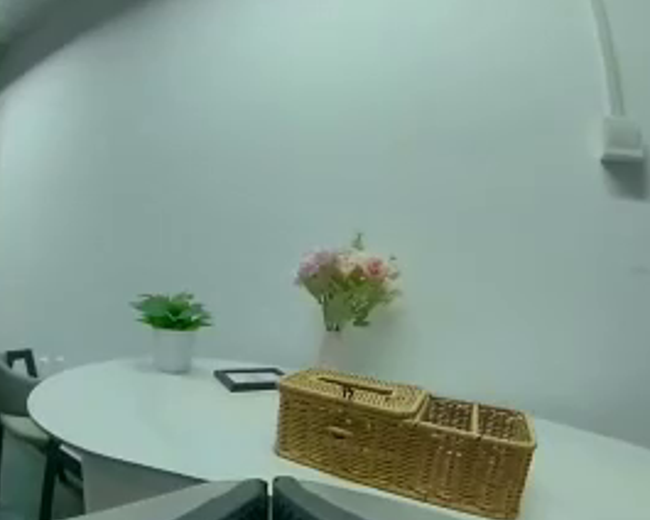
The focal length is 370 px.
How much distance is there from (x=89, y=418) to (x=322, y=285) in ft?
1.684

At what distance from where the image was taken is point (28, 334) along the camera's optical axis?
5.129ft

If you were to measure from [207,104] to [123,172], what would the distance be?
461 millimetres

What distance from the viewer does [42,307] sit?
151.6 cm

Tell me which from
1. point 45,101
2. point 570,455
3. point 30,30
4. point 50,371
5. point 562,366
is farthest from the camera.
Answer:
point 30,30

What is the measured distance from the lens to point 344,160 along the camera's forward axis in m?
0.992

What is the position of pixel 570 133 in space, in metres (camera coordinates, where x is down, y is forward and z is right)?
(-0.299, 0.795, 0.575)

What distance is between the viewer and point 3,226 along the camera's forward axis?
5.878ft

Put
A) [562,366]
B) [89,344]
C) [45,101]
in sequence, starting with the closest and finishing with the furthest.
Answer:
1. [562,366]
2. [89,344]
3. [45,101]

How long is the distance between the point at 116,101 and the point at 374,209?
1.260m

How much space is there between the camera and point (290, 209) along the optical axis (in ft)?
3.398

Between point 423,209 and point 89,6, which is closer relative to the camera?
point 423,209

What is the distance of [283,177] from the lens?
1.056 meters

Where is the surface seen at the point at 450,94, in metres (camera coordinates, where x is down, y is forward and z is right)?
(-0.418, 0.905, 0.321)

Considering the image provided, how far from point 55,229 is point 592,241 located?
2.043 m

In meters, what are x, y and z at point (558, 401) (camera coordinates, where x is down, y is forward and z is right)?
(0.301, 0.746, 0.531)

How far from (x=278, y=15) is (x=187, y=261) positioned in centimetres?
87.1

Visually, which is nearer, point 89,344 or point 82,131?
point 89,344

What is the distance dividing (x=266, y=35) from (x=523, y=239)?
98.7 cm

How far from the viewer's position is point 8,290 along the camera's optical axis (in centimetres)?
169.7

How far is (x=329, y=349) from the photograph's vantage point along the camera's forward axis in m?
0.797

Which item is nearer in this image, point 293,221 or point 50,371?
point 293,221

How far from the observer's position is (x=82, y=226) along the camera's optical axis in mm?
1425
